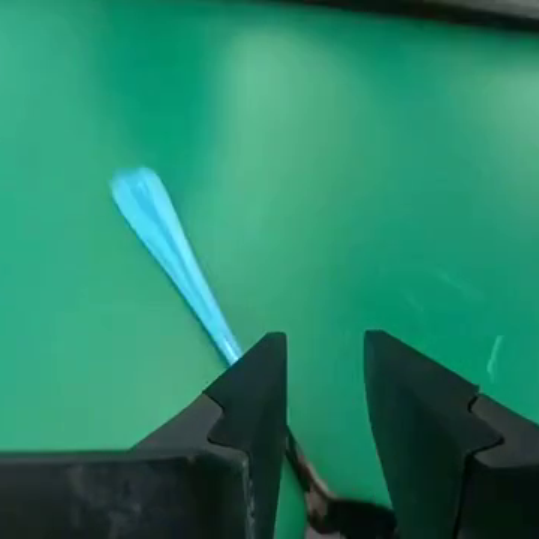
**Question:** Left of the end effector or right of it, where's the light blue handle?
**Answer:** left

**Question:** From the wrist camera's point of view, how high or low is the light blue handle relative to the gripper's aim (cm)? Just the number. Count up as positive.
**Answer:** 1.8

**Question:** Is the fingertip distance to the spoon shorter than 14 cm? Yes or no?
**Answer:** yes

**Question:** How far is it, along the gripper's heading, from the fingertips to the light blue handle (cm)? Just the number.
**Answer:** 9.7

